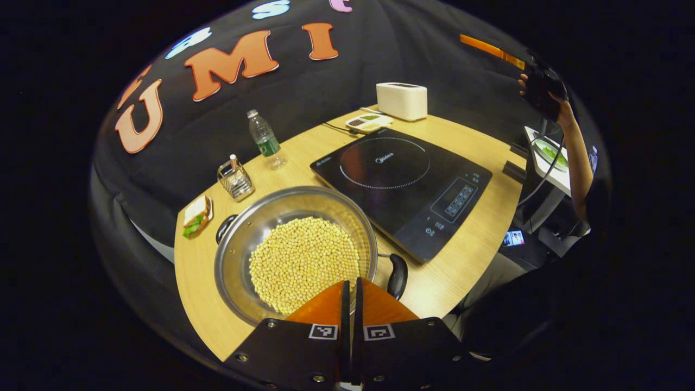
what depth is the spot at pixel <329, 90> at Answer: Roughly 62.0cm.
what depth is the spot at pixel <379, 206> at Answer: Roughly 25.8cm.
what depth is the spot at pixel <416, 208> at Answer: Roughly 24.0cm.
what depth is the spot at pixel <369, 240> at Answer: Roughly 18.8cm.
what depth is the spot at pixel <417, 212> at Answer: Roughly 23.4cm.
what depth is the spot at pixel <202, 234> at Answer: Roughly 35.8cm.
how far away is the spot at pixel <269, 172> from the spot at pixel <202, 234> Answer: Roughly 30.5cm.
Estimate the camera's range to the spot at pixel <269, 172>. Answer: Roughly 49.7cm.
